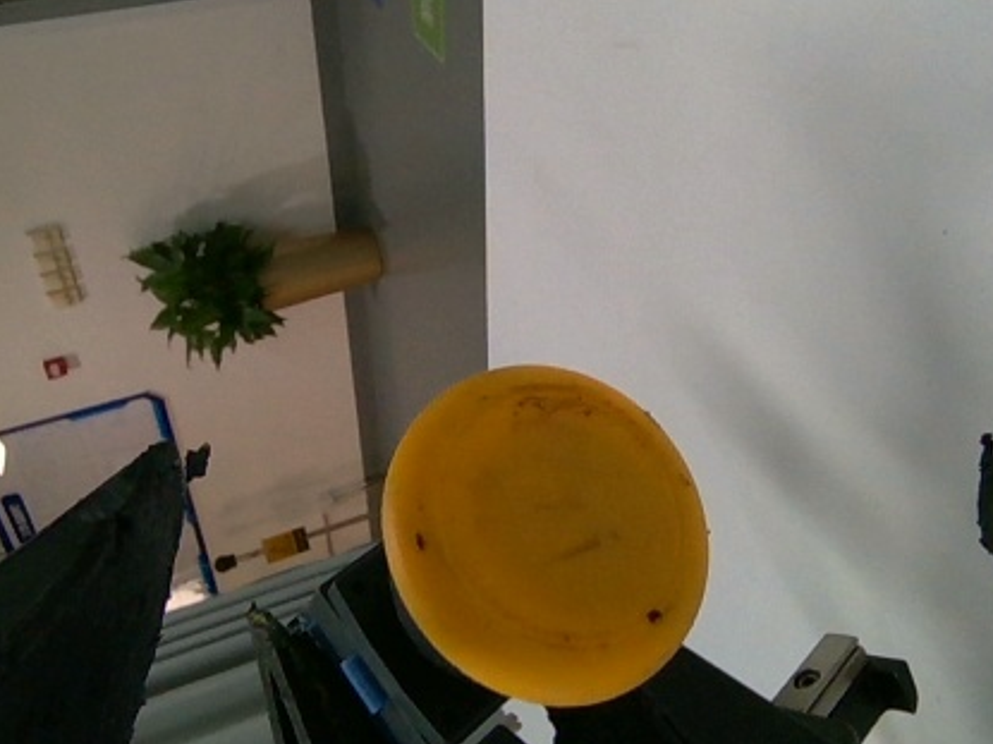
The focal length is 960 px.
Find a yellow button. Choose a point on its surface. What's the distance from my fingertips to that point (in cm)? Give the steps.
Where the fingertips would meet: at (559, 471), depth ≈ 10.0 cm
Yellow button: at (544, 522), depth ≈ 10.1 cm
Ahead = object depth - fingertip depth = 10.1 - 10.0 = 0.1 cm
Right of the fingertips ≈ -0.2 cm
Down from the fingertips ≈ 0.6 cm
Total distance = sqrt(ahead^2 + right^2 + down^2) = sqrt(0.1^2 + (-0.2)^2 + 0.6^2) = 0.6 cm
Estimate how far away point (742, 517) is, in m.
0.337
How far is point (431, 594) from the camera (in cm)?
9.6
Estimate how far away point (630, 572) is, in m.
0.100
